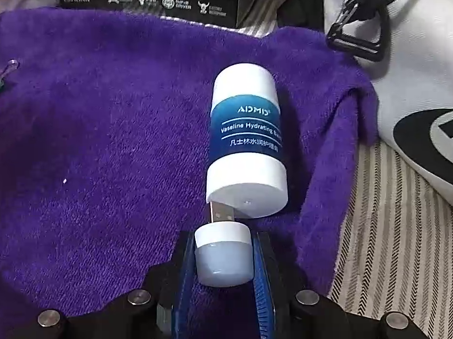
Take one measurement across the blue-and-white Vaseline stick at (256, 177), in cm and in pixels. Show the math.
Actual size ~ 3.3 cm
Edges: (207, 172), (286, 181)
Apparent size = sqrt((286 - 207)**2 + (181 - 172)**2) = 80 px
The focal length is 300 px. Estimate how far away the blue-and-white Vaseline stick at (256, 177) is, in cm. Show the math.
Depth = focal length * actual size / apparent size = 300 * 3.3 / 80 = 12.4 cm
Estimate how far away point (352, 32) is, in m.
0.132
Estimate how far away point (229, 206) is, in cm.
12.8
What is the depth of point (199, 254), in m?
0.111
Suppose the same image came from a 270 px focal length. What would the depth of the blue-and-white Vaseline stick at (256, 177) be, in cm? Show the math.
Depth = focal length * actual size / apparent size = 270 * 3.3 / 80 = 11.1 cm
